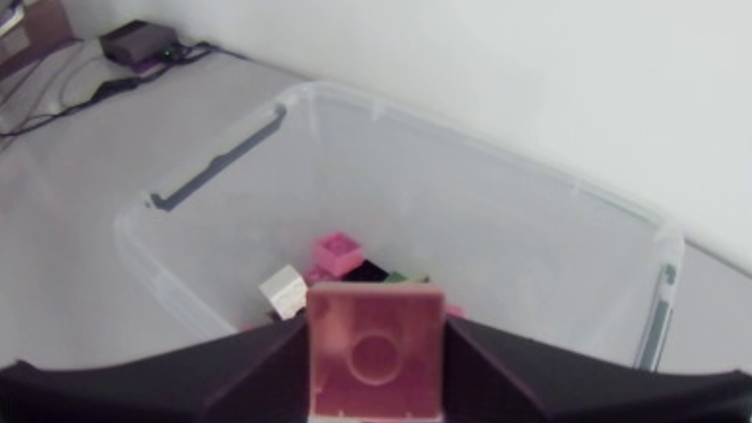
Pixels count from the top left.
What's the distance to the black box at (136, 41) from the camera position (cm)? Along the camera's viewing axis, the black box at (136, 41) is 78.4 cm out.
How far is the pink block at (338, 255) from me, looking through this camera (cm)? The pink block at (338, 255) is at a depth of 37.3 cm.
